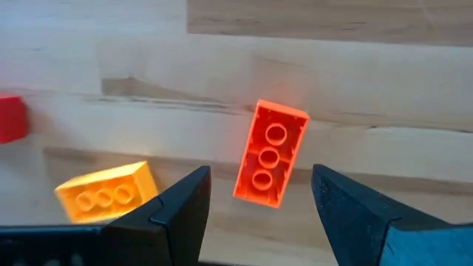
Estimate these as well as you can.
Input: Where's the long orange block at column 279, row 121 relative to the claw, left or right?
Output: right
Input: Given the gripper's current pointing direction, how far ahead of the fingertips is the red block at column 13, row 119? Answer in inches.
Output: 2.8 inches
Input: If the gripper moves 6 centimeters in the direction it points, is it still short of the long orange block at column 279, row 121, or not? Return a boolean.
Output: false
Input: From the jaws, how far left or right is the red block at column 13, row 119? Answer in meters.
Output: 0.177 meters to the left
